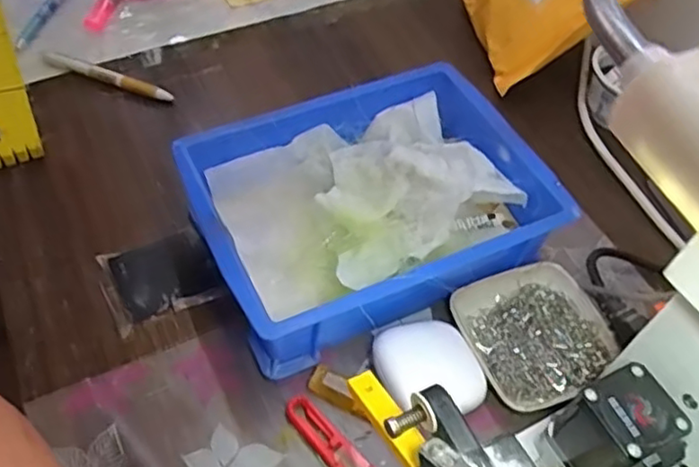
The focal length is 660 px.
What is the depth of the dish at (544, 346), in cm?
45.8
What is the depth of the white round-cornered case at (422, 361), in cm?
43.0
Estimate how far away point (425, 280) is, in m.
0.46
